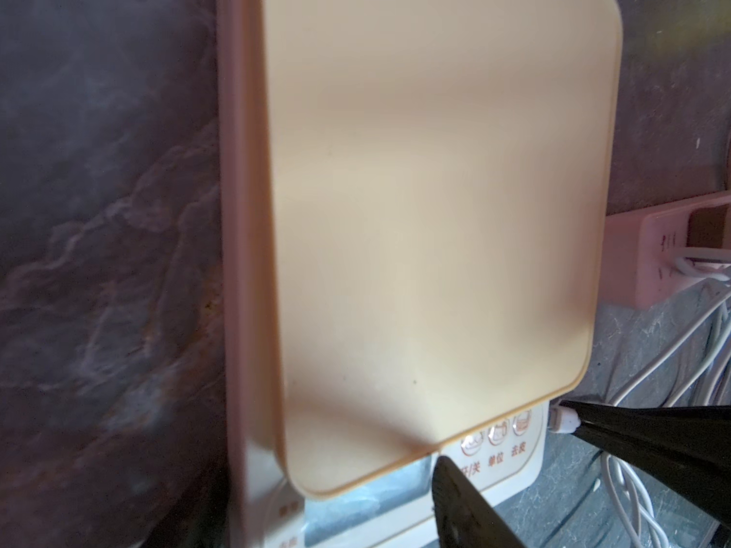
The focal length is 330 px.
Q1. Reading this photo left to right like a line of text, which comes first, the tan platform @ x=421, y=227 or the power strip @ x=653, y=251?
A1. the tan platform

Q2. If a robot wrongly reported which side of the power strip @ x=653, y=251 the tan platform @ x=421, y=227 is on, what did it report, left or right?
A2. right

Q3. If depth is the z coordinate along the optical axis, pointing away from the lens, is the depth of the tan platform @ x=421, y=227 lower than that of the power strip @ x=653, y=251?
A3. yes

